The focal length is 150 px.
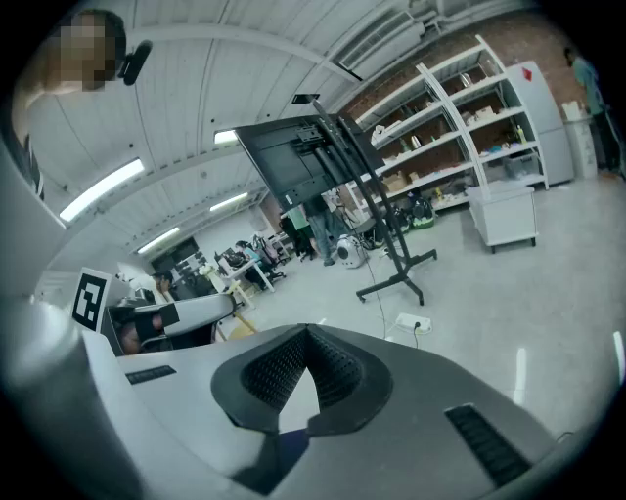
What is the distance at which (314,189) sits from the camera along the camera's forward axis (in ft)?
3.00

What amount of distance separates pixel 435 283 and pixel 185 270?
637.1 cm

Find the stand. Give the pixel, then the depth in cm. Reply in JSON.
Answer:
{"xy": [391, 244], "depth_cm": 106.0}

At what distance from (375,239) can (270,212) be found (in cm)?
403.0

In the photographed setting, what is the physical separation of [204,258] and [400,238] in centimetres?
570.5

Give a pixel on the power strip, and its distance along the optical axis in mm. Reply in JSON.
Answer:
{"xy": [413, 321], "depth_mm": 793}

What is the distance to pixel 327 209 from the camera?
238.6 cm

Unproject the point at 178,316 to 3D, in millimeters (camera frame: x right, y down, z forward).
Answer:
(-123, 61, 108)

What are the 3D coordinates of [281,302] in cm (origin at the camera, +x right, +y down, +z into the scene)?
(-43.2, 79.5, 229.1)

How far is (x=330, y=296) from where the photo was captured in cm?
170.4

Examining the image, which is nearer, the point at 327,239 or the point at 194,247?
the point at 327,239

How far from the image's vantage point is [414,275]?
1193 millimetres

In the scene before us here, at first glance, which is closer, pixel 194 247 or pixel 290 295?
pixel 290 295

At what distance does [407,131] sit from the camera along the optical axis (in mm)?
1838

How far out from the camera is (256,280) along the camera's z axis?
3.17 meters

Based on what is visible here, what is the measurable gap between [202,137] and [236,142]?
0.76m

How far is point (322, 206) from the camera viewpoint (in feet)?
7.64

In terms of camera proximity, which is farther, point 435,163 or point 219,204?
point 219,204

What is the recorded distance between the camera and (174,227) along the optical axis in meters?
3.54
